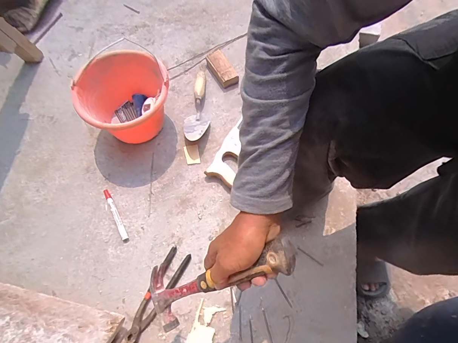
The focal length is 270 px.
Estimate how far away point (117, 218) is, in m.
0.712
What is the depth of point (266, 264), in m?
0.365
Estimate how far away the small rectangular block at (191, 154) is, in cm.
79.1
